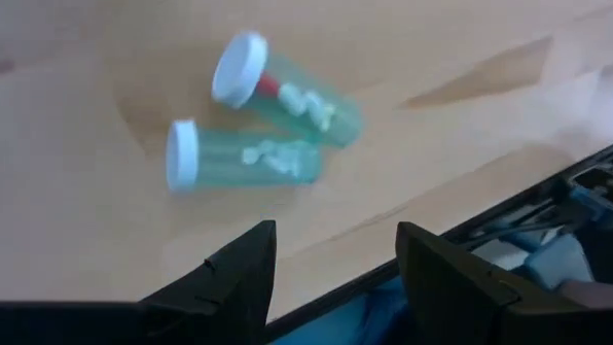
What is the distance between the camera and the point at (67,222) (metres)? 0.14 metres
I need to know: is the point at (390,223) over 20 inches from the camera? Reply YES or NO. NO
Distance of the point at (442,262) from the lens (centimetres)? 8 centimetres
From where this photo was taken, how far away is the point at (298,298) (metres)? 0.23 metres
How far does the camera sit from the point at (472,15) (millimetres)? 180 millimetres
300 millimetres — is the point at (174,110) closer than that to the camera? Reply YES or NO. YES
